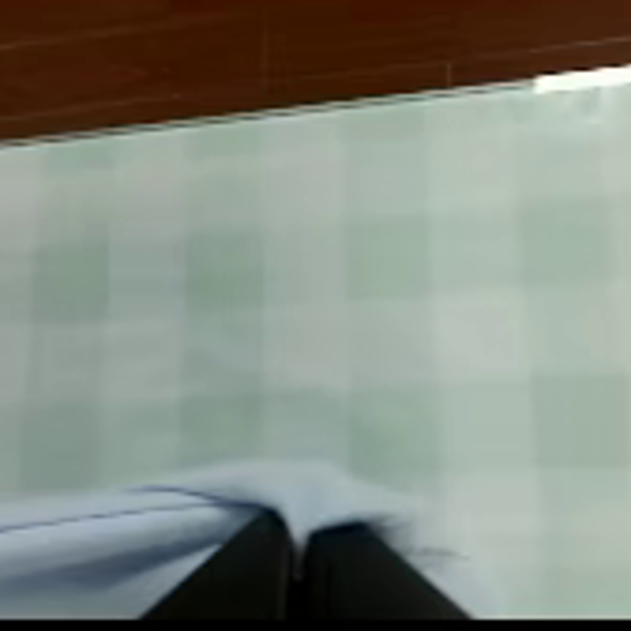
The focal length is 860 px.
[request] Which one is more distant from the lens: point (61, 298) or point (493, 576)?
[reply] point (61, 298)
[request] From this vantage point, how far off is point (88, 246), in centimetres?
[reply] 44
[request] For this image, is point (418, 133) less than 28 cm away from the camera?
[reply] nope
